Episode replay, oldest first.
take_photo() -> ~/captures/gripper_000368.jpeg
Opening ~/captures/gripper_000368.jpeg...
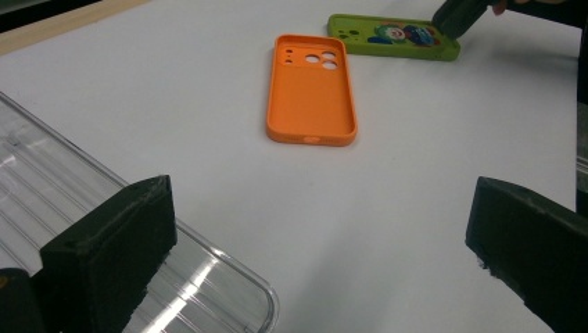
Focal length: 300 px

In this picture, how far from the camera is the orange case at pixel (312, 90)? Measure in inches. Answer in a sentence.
It's 11.3 inches away.
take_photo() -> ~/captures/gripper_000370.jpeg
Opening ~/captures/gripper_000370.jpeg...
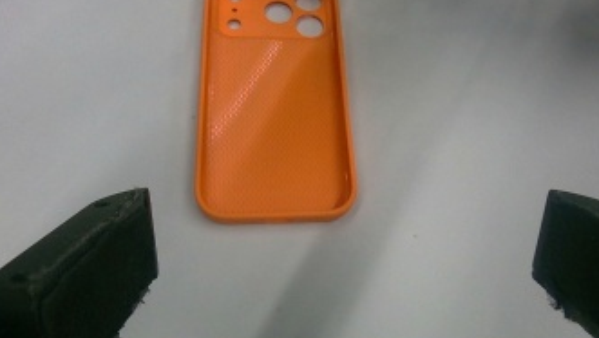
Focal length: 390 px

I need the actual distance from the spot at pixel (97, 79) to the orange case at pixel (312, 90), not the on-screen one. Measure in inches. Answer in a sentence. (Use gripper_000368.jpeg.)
They're about 7.9 inches apart.
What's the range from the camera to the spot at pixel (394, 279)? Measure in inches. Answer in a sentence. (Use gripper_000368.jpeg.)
I'd say 7.1 inches.
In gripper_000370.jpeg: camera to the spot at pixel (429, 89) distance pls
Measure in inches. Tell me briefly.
8.7 inches.
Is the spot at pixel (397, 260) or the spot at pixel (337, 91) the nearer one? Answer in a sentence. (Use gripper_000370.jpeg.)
The spot at pixel (397, 260) is closest.
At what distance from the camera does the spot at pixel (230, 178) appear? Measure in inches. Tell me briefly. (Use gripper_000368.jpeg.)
Looks like 8.6 inches.
